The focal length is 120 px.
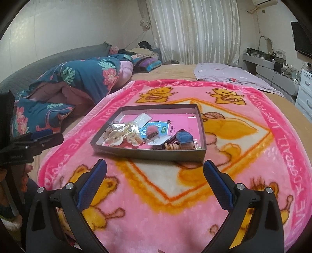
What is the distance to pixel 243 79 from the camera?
715mm

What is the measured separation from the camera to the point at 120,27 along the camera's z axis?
211.5 centimetres

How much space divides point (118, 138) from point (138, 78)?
0.906 metres

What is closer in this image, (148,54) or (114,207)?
(114,207)

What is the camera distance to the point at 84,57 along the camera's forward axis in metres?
1.298

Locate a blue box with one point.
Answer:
(184, 137)

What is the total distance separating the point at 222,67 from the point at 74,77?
60.85 inches

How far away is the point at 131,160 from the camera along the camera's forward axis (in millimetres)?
287

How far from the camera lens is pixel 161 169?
25.6cm

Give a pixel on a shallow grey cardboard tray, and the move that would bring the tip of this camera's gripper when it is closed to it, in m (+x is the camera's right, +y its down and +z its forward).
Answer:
[148, 154], offset (-0.016, 0.024, 0.137)

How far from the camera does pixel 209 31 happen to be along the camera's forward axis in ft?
5.776

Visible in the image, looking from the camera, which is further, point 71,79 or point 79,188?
point 71,79

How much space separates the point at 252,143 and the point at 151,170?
0.292 m

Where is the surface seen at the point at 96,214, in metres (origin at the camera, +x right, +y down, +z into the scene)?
(-0.116, 0.173, 0.168)

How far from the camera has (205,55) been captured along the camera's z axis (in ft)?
7.024

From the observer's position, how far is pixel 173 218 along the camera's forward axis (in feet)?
0.522

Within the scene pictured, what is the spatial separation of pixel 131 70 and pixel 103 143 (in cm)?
96.6

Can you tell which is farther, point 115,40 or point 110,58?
point 115,40

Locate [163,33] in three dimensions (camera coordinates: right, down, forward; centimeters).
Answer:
(19.6, -212.6, 208.7)

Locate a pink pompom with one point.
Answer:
(152, 129)
